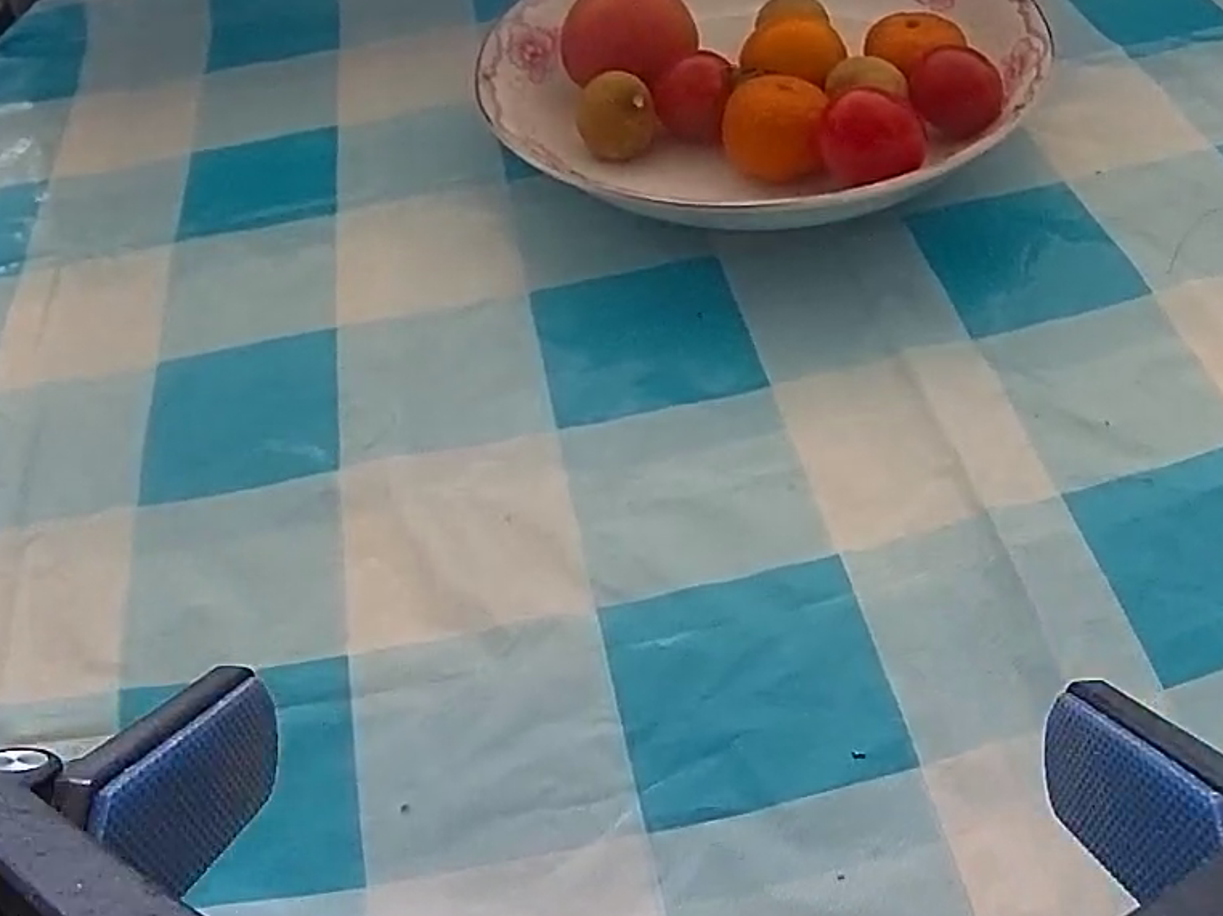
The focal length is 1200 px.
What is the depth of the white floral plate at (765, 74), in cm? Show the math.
True span ≈ 17.8 cm
Edges: (477, 74), (1045, 74)
Span in the image = 1045 - 477 = 568 px
Distance = focal length · true span / span in the image = 1200 · 17.8 / 568 = 37.6 cm
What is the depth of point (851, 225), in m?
0.347
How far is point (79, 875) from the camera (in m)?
0.075
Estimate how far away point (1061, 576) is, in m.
0.255
